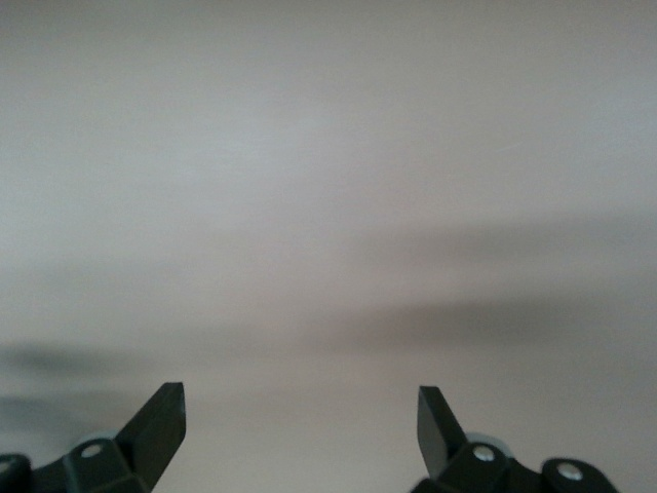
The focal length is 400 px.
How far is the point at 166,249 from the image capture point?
38.7cm

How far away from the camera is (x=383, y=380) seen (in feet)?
1.239

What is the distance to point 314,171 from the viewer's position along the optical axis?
357 millimetres

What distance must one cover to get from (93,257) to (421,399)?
1.241 ft

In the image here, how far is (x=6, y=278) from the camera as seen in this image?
41.7cm

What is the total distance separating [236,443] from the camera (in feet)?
1.342

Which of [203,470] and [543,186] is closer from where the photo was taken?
[543,186]

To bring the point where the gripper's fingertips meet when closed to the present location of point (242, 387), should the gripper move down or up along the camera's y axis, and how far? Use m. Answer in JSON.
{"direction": "down", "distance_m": 0.081}

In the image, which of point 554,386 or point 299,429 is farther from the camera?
point 299,429

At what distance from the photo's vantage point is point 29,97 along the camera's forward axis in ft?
1.255

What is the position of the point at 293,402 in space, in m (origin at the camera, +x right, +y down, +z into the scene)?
(-0.038, 0.153, 0.394)

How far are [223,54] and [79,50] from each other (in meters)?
0.141

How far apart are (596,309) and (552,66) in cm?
20.8

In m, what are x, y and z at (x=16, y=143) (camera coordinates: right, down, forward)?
(-0.313, -0.104, 0.392)

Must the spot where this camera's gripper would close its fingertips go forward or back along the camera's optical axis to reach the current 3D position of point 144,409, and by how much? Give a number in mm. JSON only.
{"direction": "back", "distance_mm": 37}

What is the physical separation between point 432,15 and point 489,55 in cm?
5.7

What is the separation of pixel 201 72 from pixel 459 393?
0.378 m

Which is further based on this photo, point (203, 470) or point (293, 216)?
point (203, 470)

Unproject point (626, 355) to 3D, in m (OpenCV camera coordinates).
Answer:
(0.258, 0.094, 0.344)

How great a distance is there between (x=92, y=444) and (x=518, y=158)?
0.342 metres

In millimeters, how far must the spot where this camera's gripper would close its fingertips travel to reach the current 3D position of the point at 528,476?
87

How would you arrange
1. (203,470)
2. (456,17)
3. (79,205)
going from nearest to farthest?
(456,17) < (79,205) < (203,470)

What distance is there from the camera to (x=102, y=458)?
10.3 cm

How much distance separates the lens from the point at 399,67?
0.334 meters

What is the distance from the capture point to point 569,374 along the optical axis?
353 mm

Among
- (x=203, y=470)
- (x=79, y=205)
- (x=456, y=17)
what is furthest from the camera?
(x=203, y=470)

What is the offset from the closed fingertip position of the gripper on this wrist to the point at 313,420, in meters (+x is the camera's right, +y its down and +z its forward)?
(-0.007, 0.112, 0.230)
